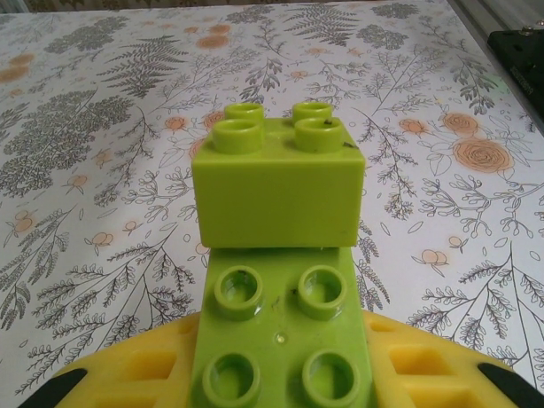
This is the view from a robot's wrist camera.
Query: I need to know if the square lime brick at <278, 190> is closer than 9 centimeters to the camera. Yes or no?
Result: yes
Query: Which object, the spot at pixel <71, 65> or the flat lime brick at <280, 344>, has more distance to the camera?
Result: the spot at pixel <71, 65>
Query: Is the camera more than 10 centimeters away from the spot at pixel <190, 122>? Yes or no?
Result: yes
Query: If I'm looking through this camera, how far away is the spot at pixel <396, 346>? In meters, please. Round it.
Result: 0.07 meters
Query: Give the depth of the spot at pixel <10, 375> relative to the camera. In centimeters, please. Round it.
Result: 17 centimeters
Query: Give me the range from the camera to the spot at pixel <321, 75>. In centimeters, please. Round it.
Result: 35 centimeters
